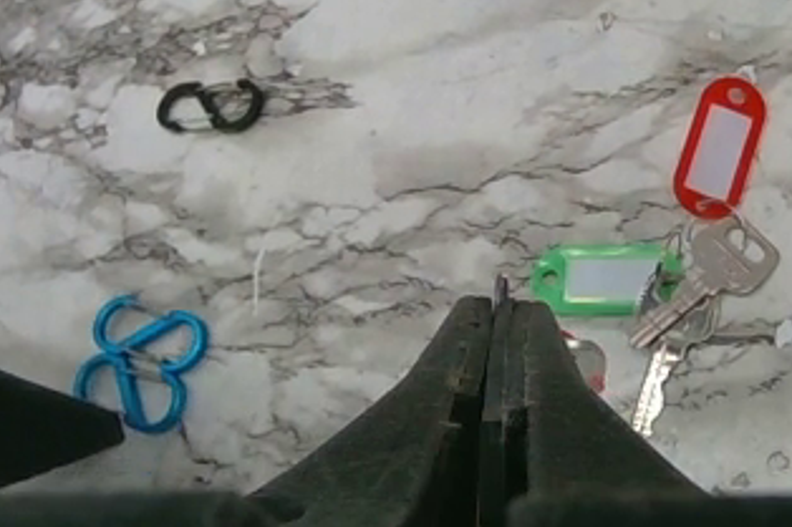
I need to know whether the red tag at (727, 127) is narrow enough for fingers that open to 4 cm. Is it? Answer yes or no. Yes.
With the red tag at (727, 127) as the goal, is the required motion of the green tag at (581, 278) to the left or to the right in the image? Right.
Answer up or down. In the frame, which way is the green tag at (581, 278) from the red tag at (727, 127)? Down.
